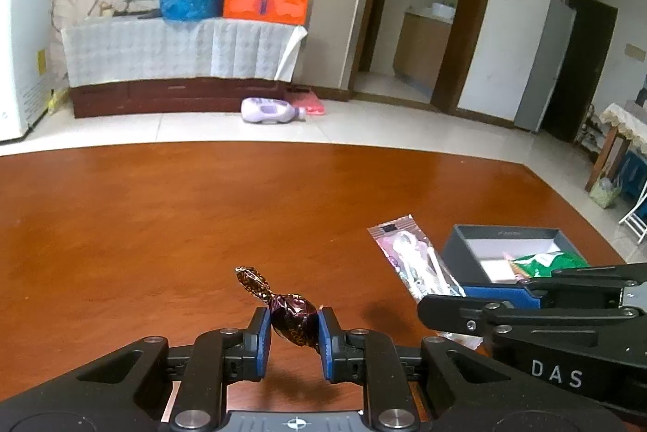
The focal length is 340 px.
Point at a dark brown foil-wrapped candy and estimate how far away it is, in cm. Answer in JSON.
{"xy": [289, 318], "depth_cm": 14.0}
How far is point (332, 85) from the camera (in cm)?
241.6
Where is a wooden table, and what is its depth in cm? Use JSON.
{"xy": [103, 231], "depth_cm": 29.9}
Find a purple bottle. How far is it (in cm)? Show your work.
Location: (270, 110)
Edge pixels: (240, 110), (301, 112)
Size in pixels = √((301 - 240)² + (112 - 110)²) = 61 px
Physical size ≈ 35.0 cm
Distance = focal length × physical size / size in pixels = 340 × 35.0 / 61 = 195.1 cm
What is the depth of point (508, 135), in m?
2.730
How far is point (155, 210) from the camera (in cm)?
33.4
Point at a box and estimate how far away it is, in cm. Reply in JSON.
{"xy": [507, 236], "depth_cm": 32.9}
